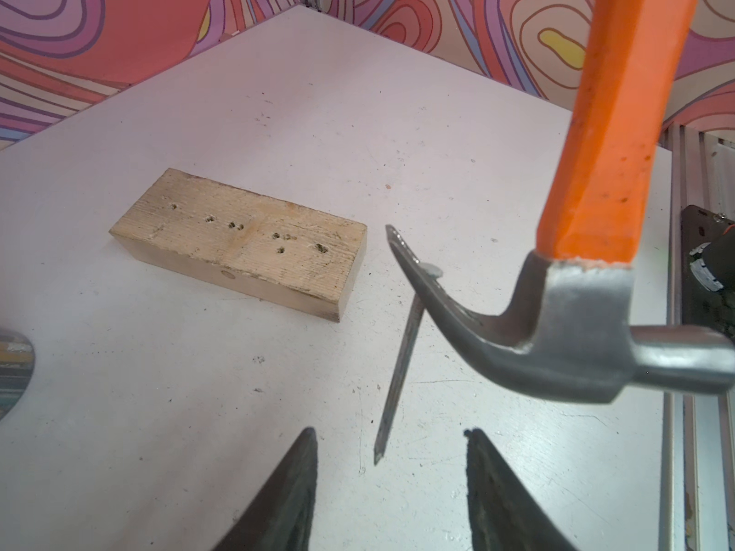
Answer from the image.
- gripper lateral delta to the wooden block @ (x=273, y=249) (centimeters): left 9.8
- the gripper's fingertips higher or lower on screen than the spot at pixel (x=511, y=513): higher
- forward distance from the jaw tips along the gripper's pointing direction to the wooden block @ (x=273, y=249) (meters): 0.179
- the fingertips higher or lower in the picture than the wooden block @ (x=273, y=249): lower
